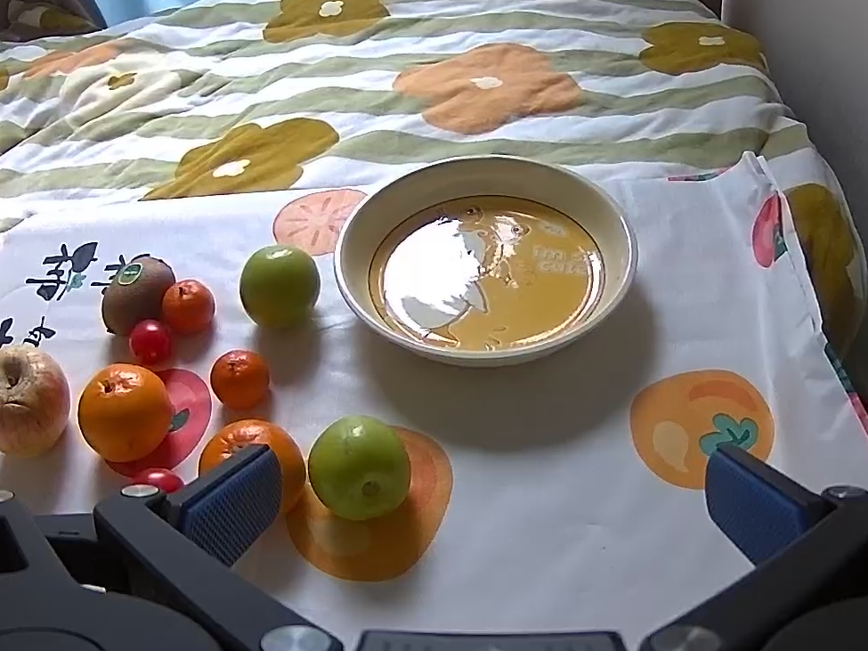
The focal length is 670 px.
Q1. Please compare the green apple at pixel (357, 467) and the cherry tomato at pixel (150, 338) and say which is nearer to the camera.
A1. green apple

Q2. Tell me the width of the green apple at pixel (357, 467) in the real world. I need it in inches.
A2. 2.1

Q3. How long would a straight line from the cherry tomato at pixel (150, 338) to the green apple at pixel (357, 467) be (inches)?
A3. 7.6

